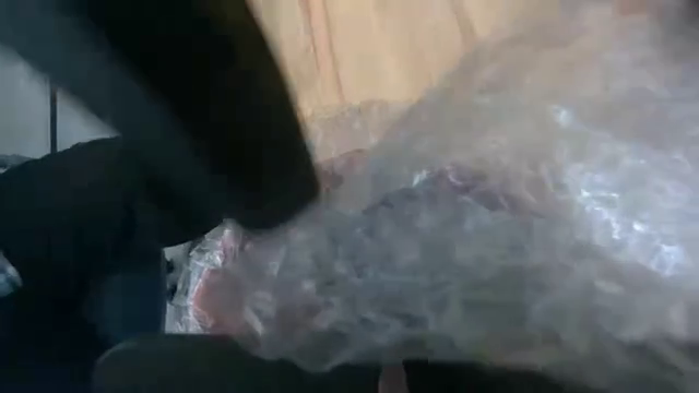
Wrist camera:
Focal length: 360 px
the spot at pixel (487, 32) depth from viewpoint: 7 inches
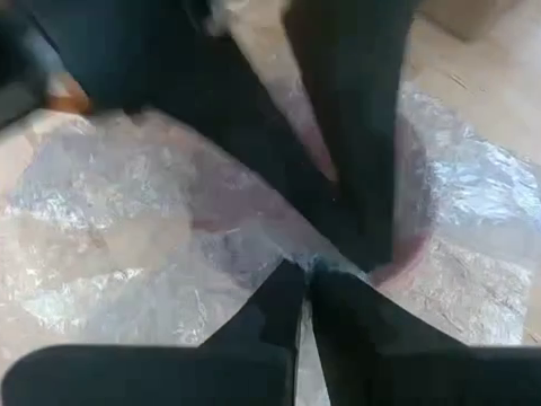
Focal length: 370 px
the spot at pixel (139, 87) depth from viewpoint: 3 inches
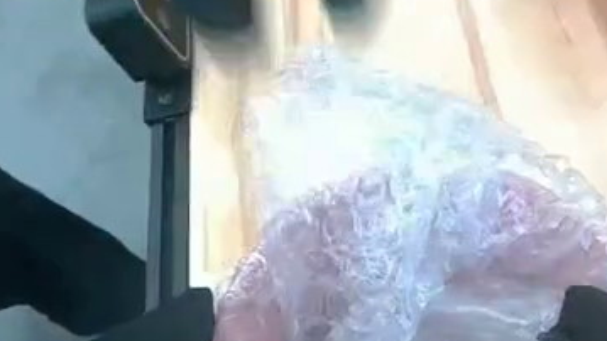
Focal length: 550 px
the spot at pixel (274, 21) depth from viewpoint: 11 inches
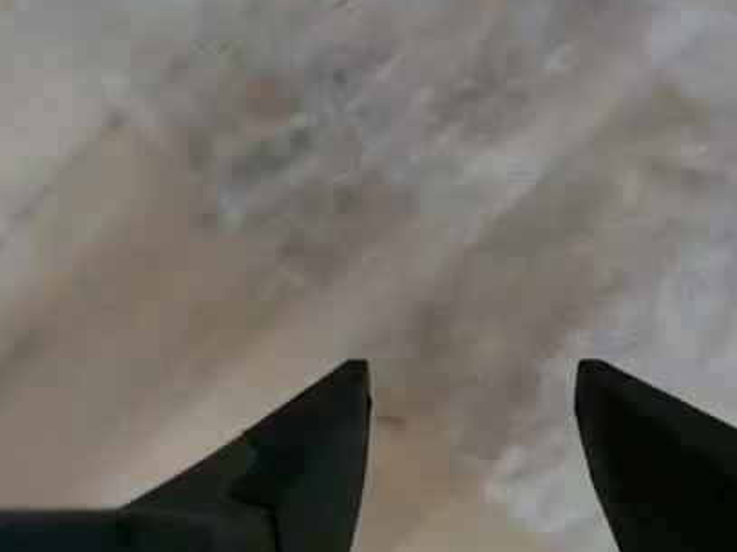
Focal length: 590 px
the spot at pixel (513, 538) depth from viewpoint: 6 inches
